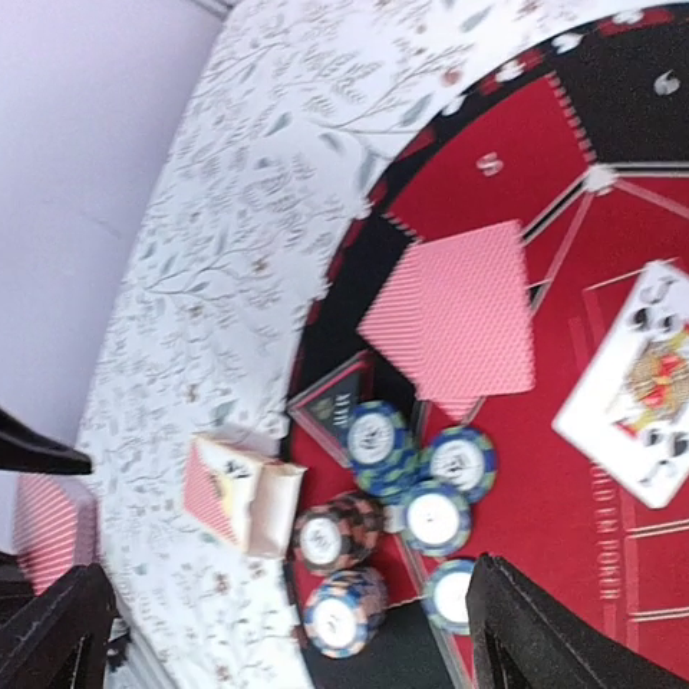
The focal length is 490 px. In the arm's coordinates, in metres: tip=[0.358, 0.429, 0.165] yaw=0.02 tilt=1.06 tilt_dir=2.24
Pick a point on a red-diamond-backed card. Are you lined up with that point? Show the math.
Red-diamond-backed card: at (474, 333)
Spot straight below the gripper: (534, 525)
Gap right in the image ≈ -0.020 m
Gap up in the image ≈ 0.096 m
Image right, in the arm's axes = (cos(yaw), sin(yaw)) = (cos(0.02), sin(0.02)) = (1.000, 0.020)
Image up, in the arm's axes = (-sin(yaw), cos(yaw)) = (-0.020, 1.000)
Move = gap right × image right + gap up × image up = -0.020 × (1.000, 0.020) + 0.096 × (-0.020, 1.000) = (-0.022, 0.096) m
New position = tip + move = (0.358, 0.429) + (-0.022, 0.096) = (0.336, 0.525) m
Length of the move = √((-0.022)² + 0.096²) = 0.098 m
Lined up (within 0.02 m)? 0.098 ≥ 0.02, so no
